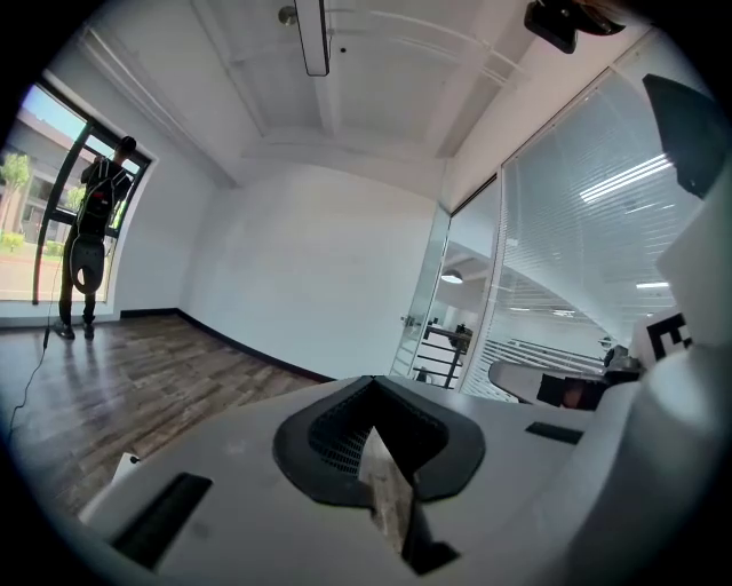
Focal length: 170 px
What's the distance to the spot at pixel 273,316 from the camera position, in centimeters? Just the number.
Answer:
182
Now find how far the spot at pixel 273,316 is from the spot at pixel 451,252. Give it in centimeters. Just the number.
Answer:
248
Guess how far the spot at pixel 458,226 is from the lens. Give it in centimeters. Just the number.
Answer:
186
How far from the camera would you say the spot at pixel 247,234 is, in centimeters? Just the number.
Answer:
179
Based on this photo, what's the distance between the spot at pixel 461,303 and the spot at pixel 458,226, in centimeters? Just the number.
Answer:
112
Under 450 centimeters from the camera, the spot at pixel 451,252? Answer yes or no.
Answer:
yes
